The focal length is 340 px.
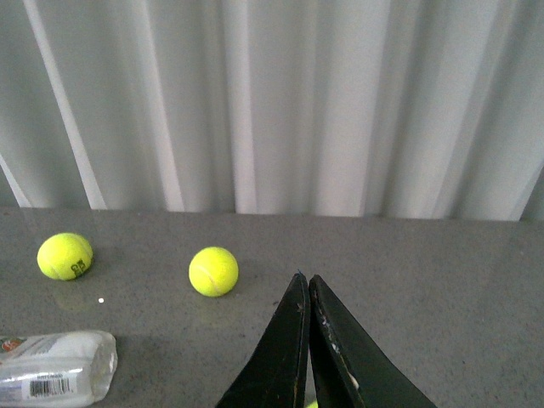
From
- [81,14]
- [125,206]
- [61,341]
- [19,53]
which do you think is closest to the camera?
[61,341]

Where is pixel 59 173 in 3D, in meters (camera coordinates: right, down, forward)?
(-0.422, -0.068, 0.664)

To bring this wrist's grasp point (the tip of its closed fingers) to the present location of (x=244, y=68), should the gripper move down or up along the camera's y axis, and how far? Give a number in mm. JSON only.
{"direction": "up", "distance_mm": 236}

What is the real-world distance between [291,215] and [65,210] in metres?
0.451

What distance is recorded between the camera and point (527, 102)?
546 millimetres

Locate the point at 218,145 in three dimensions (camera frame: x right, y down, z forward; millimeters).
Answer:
(-101, -116, 628)

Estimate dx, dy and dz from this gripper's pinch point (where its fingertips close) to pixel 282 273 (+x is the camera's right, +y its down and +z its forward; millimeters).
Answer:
(8, 77, 416)

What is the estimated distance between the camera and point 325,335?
2.95 inches

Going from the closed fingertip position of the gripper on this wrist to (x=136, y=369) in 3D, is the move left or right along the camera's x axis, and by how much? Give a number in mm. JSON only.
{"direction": "left", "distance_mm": 160}

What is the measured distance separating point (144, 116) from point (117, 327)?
1.144 ft

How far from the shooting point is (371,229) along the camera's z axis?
2.055 feet

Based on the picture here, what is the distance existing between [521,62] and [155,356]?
67.8 cm

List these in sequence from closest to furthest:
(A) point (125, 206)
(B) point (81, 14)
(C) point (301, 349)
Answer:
1. (C) point (301, 349)
2. (B) point (81, 14)
3. (A) point (125, 206)

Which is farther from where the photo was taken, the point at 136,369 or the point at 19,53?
the point at 19,53

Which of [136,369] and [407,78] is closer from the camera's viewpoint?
[136,369]

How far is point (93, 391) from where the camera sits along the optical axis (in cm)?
32.3

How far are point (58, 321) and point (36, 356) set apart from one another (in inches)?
5.36

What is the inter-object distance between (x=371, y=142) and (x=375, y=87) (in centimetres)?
9.3

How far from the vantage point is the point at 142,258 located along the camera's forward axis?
54.4 cm

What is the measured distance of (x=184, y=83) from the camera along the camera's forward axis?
1.780 ft

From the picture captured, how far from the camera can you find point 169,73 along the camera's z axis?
0.521m

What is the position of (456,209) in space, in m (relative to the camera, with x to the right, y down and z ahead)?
(0.378, 0.003, 0.693)

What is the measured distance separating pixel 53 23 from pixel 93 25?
5.1cm

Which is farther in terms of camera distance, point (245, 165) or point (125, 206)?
point (125, 206)

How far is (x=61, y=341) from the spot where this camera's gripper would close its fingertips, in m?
0.330

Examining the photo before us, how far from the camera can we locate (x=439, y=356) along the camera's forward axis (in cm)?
39.5

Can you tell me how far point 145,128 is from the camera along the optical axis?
59.6 centimetres
